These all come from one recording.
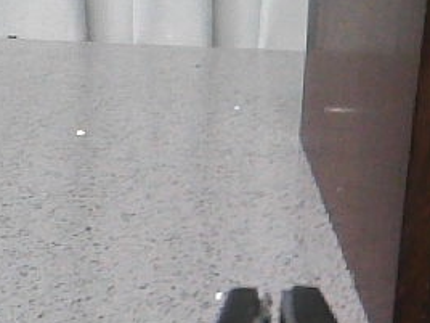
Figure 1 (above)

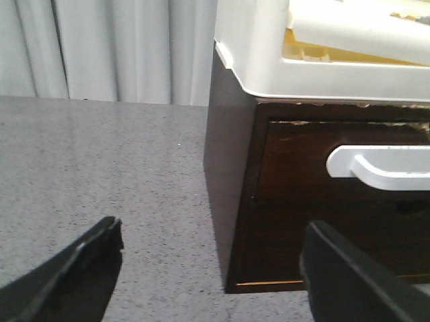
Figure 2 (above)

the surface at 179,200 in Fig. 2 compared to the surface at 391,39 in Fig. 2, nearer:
the surface at 391,39 in Fig. 2
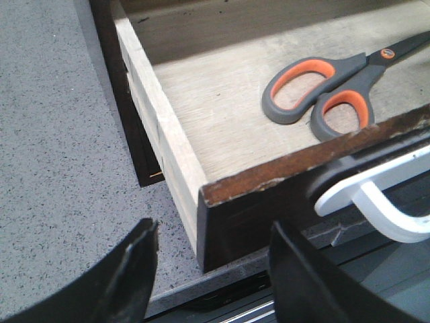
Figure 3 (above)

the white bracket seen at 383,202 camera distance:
152 mm
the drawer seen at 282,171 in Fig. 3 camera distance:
126 mm
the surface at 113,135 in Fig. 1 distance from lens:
522 mm
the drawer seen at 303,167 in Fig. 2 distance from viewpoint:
275 mm
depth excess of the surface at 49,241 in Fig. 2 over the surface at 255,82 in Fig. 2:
133 mm
